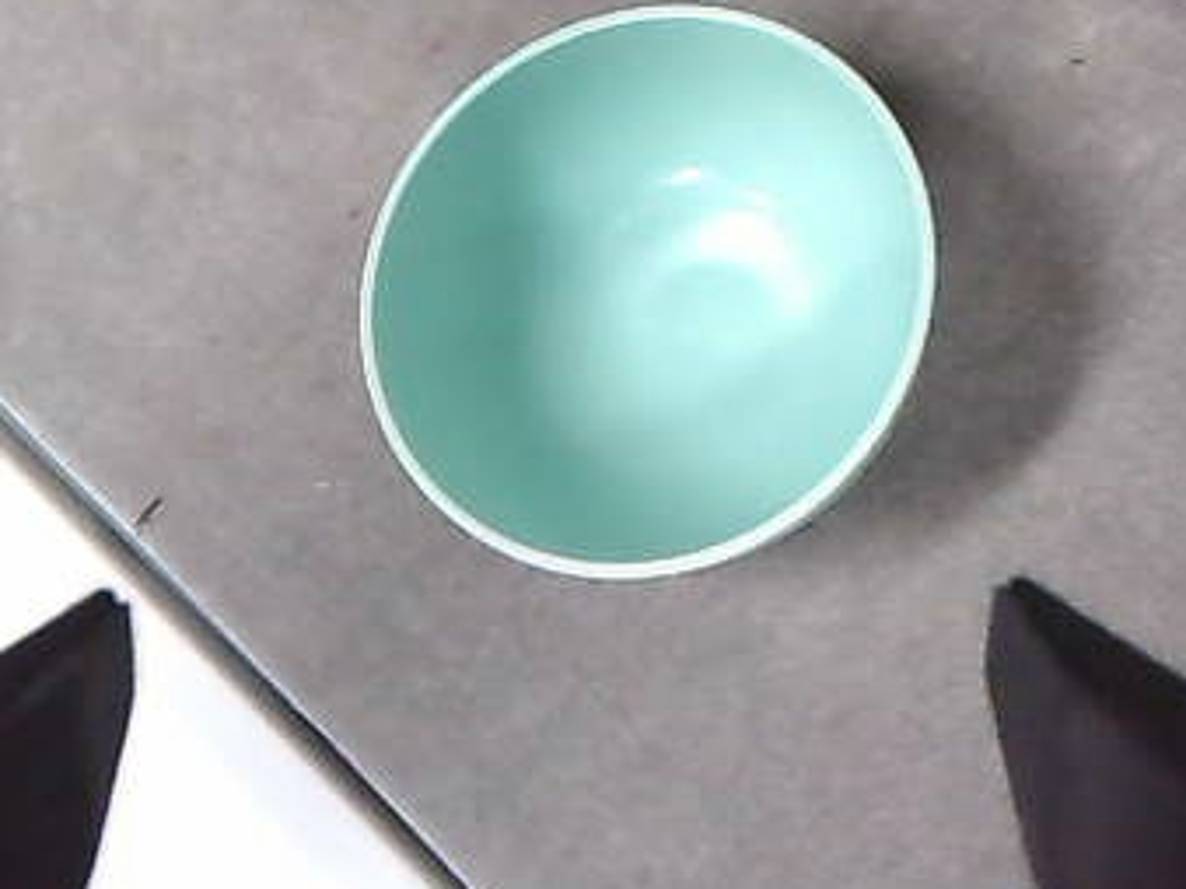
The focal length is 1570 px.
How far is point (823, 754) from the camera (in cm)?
32.6
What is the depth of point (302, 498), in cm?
38.7
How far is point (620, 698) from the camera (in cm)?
34.5
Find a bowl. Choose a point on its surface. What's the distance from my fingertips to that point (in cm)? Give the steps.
Where the fingertips would meet: pixel (572, 636), depth ≈ 12.3 cm
Bowl: pixel (652, 271), depth ≈ 36.9 cm
Ahead = object depth − fingertip depth = 36.9 − 12.3 = 24.6 cm
Right of the fingertips ≈ 2.1 cm
Down from the fingertips ≈ -2.6 cm
Distance = √(ahead² + right² + down²) = √(24.6² + 2.1² + (-2.6)²) = 24.8 cm
